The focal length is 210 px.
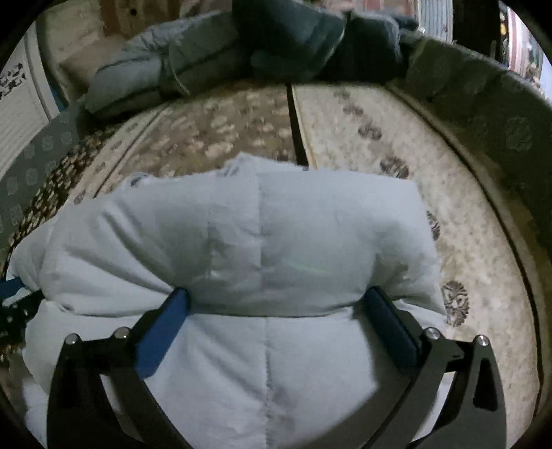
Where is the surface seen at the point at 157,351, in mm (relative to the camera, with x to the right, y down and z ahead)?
(-50, 54, 68)

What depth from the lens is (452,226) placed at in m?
0.196

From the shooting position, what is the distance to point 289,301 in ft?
0.342

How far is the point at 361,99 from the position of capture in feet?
1.391

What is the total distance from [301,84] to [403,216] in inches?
23.02

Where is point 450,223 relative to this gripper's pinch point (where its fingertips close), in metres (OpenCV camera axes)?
(0.222, -0.038, 0.069)

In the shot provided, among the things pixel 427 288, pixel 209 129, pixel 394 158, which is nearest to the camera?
pixel 427 288

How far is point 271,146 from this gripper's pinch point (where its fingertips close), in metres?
0.242

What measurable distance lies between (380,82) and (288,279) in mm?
717

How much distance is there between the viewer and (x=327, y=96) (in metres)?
0.445

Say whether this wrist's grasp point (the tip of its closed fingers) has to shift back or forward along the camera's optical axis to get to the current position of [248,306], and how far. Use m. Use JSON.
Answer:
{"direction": "back", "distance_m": 0.022}

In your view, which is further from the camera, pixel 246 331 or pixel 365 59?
pixel 365 59

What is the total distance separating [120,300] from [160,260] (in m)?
0.039

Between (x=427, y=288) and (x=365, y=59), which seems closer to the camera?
(x=427, y=288)

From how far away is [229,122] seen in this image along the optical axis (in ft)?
1.258

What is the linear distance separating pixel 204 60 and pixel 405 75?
68.4 cm

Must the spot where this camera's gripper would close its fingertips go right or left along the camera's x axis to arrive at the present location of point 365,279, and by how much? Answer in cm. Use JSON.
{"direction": "right", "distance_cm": 4.8}

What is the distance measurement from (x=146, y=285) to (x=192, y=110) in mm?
537

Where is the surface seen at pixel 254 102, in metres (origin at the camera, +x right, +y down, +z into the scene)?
(-0.049, -0.296, 0.444)

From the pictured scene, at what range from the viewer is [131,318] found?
0.313ft

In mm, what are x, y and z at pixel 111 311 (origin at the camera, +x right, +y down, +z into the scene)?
(-100, 52, 91)

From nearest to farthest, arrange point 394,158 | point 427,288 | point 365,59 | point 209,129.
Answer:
point 427,288 < point 394,158 < point 209,129 < point 365,59

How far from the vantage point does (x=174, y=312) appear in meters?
0.091

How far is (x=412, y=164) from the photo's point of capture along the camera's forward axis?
0.879 feet

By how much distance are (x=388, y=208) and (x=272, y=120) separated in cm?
33.8

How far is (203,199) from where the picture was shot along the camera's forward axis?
10.6 cm

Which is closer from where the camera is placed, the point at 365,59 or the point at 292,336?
the point at 292,336
